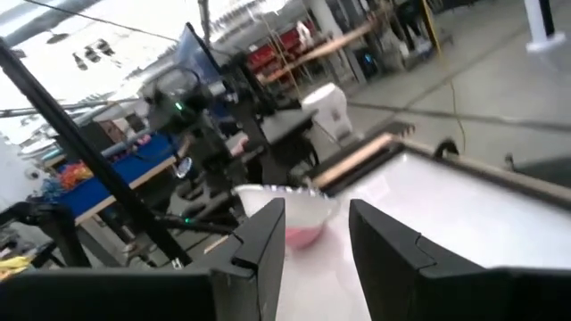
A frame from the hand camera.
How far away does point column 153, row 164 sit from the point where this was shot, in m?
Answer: 2.20 m
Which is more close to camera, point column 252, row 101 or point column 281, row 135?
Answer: Point column 252, row 101
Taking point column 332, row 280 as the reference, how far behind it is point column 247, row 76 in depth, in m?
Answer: 1.30 m
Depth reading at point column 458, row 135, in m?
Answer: 2.67 m
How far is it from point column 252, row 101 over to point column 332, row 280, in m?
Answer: 0.54 m
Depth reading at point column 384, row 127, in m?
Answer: 3.61 m
